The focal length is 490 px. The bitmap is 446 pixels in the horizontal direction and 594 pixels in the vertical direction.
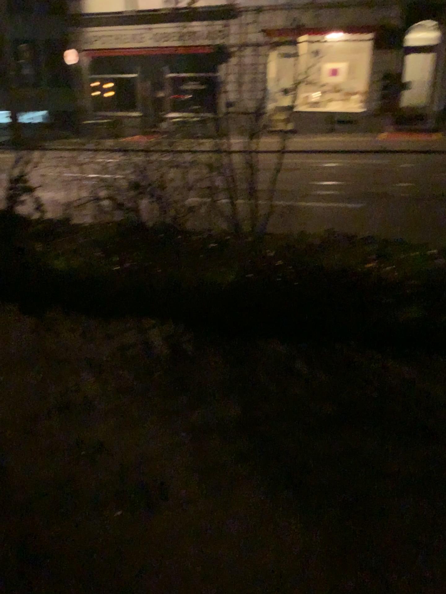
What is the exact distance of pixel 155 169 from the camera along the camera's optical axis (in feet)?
13.3

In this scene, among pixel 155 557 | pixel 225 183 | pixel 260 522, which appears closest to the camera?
pixel 155 557

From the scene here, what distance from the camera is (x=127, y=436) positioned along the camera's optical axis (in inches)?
93.6

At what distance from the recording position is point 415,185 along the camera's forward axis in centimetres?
357

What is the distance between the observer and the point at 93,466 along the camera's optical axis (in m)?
2.18

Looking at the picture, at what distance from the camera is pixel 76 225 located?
4.44 m

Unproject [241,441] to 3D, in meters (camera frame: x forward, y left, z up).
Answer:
(2.33, -0.09, -0.71)

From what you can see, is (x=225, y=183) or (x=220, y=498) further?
(x=225, y=183)

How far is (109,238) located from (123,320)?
1.15 metres

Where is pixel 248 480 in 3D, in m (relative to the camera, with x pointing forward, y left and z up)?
(2.07, -0.11, -0.80)

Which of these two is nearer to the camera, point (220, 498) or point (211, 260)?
point (220, 498)

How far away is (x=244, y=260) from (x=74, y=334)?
1.51m

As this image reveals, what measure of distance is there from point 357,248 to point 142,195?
183 centimetres

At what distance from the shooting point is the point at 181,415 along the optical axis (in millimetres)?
2531

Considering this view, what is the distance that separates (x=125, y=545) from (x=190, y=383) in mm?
1137

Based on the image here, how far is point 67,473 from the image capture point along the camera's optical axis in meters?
2.15

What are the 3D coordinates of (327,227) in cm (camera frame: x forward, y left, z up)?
(420, -90, 54)

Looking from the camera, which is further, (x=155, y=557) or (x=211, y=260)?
(x=211, y=260)

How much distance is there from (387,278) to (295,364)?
3.85 feet

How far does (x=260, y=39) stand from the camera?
3652 mm

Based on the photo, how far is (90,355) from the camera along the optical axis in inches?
125

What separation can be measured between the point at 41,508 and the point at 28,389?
96 centimetres

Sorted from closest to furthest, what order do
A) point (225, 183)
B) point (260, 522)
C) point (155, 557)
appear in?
point (155, 557), point (260, 522), point (225, 183)
